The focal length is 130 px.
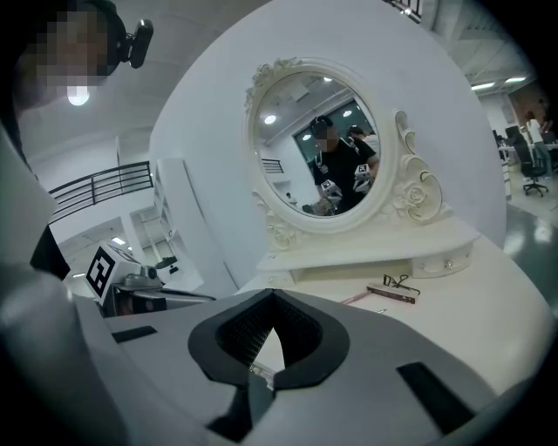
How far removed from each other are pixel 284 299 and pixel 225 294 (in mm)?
1205

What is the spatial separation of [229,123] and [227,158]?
0.207m

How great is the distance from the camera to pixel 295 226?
526mm

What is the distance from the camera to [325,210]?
1.537ft

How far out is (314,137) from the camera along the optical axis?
1.338ft

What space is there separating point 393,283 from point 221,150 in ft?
3.326

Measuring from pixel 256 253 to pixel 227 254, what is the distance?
1.267 ft

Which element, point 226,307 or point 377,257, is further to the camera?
point 377,257

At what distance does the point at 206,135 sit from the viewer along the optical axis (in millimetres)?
766

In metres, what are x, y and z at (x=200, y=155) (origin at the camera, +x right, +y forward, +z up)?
(-0.609, 0.872, 0.542)

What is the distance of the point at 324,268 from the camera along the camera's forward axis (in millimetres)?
499

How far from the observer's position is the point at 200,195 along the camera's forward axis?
1017mm

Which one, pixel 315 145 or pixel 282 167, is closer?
pixel 315 145

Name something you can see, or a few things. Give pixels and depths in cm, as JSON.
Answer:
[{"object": "stick", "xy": [357, 297], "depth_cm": 28.8}]

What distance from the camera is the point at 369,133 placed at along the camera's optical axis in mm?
301

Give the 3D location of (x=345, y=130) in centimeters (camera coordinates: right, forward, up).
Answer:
(22.0, 34.0, 30.4)

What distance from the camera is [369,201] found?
0.342 metres

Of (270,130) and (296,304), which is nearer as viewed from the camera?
(296,304)
